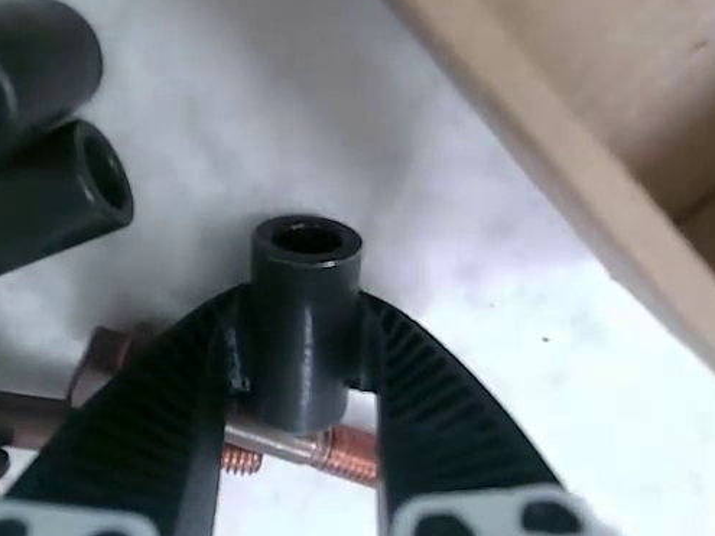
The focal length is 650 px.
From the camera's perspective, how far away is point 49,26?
0.08 m

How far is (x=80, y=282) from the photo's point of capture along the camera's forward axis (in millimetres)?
114

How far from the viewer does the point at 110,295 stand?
0.12 metres

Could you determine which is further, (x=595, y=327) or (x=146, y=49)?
(x=595, y=327)

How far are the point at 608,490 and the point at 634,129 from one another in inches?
3.03

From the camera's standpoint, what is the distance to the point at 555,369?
0.424 feet

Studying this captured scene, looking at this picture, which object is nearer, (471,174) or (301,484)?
(471,174)

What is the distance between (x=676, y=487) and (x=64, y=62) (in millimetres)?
142

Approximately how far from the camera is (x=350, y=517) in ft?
0.46

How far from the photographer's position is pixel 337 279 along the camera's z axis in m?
0.10

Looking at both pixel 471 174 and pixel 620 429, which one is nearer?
pixel 471 174

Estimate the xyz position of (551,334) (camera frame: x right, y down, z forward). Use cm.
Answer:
(3.7, 1.3, 12.6)

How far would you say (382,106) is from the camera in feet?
0.35

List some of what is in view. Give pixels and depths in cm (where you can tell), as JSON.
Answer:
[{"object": "cardboard box", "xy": [533, 94]}, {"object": "table", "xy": [288, 65], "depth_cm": 10.2}, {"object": "bare bolt", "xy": [293, 448], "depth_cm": 12.3}]

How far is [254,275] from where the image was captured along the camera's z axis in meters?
0.11

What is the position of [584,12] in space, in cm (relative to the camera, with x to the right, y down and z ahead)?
(3.6, -4.0, 10.2)

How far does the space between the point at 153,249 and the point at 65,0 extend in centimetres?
4.2
